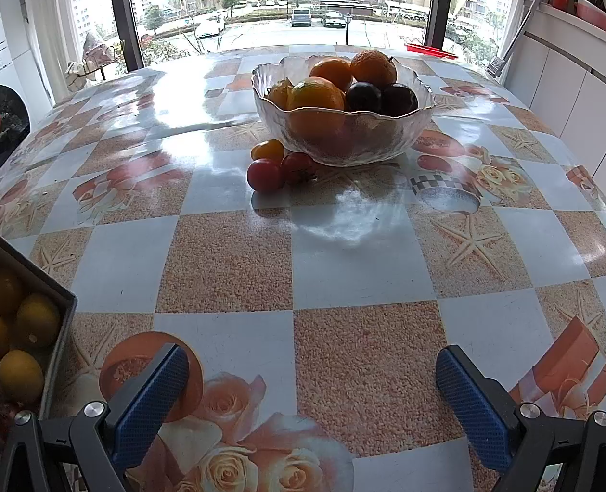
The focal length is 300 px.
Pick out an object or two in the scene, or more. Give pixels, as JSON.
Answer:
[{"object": "glass bowl", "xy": [341, 145]}, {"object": "tray", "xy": [59, 341]}]

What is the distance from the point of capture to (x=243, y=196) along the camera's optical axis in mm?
172

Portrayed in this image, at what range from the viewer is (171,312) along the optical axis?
0.411 ft

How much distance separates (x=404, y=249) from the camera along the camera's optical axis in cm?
14.5

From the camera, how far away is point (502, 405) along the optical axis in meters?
0.06

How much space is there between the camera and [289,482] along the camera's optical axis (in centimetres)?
8.1

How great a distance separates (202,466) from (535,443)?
0.357 feet

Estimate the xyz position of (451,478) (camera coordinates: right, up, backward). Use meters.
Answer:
(0.056, -0.087, -0.076)

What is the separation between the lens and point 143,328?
120 mm

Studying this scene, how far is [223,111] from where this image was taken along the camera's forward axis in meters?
0.25

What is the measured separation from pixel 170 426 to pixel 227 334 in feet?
0.15

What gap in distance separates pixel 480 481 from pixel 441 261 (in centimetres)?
10.7

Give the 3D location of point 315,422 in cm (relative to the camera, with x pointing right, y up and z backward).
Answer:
(0.4, -6.5, -9.6)

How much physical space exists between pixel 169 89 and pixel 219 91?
8.3 cm

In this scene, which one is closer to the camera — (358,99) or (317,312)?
(317,312)

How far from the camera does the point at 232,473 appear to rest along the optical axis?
8.2 cm

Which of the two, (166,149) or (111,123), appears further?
(111,123)
